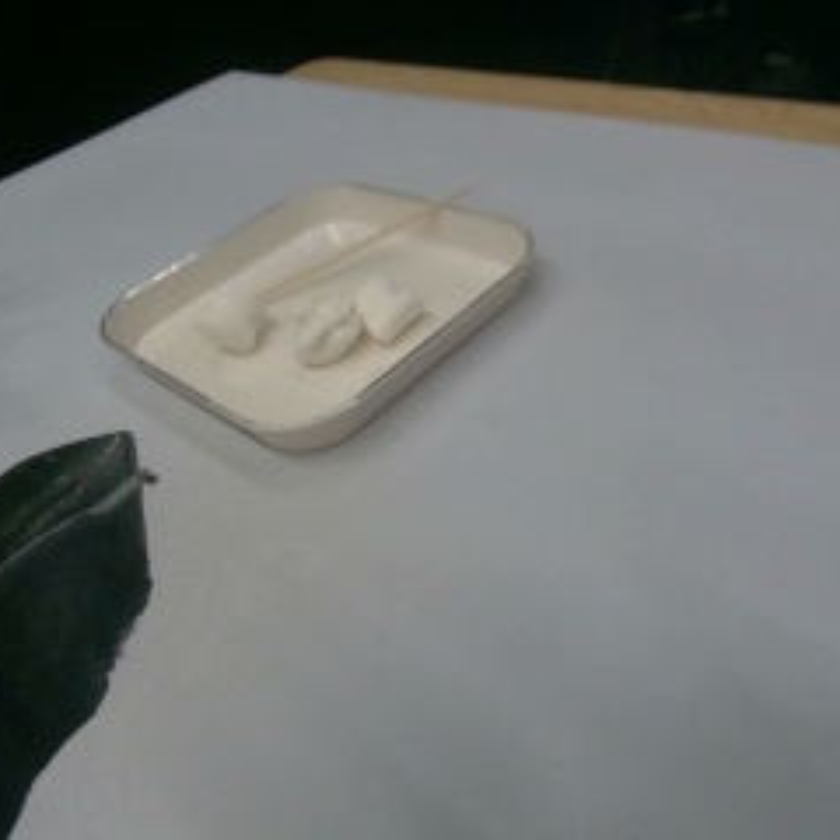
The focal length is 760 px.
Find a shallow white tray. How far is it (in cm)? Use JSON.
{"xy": [456, 253], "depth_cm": 35.3}
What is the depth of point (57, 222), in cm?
47.3
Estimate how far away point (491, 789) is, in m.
0.174
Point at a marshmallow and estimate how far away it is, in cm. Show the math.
Pixel: (390, 306)
Edge pixels: (365, 327), (405, 287)
Size in pixels = sqrt((405 - 365)**2 + (327 - 287)**2) = 57 px
Actual size ~ 2.3 cm
Depth = focal length * actual size / size in pixels = 760 * 2.3 / 57 = 30.7 cm
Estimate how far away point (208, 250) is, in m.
0.364
